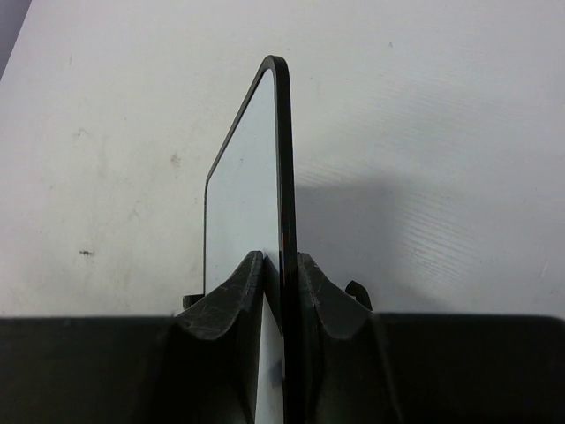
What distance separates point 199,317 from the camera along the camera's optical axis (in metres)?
0.078

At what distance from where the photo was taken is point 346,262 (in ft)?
0.919

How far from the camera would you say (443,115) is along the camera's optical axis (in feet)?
0.870

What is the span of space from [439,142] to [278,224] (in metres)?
0.191

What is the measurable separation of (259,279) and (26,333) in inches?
3.34

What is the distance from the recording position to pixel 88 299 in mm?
415

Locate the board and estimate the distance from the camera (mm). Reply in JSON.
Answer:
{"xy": [243, 185], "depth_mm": 184}

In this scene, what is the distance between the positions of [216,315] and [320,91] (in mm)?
277

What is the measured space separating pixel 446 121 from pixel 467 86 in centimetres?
3.0

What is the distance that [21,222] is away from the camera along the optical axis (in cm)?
51.4

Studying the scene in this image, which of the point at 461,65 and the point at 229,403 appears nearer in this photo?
the point at 229,403

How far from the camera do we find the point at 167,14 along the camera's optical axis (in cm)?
43.6

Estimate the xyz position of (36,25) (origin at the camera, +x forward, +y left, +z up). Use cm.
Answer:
(59.1, 42.0, 31.9)

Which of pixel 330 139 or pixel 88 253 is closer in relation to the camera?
pixel 330 139

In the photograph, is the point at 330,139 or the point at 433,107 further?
the point at 330,139

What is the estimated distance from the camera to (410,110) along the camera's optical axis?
0.277m

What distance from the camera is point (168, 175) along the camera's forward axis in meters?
0.389

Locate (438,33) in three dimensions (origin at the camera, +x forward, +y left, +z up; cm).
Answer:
(27.7, -12.7, 14.3)
